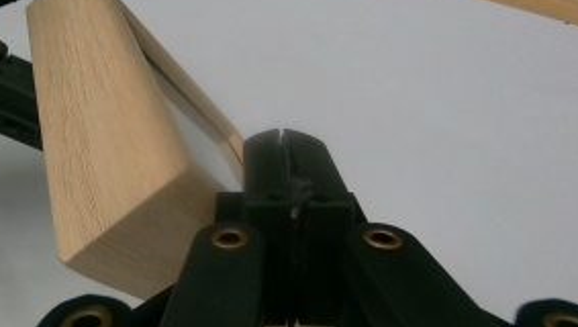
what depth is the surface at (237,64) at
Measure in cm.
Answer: Approximately 31.2 cm.
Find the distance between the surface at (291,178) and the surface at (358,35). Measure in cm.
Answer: Roughly 26.4 cm.
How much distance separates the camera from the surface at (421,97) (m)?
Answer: Roughly 0.277 m.
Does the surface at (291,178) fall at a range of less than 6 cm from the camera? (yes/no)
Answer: No.
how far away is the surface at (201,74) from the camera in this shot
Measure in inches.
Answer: Roughly 12.0 in.
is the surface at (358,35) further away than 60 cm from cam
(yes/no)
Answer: No.
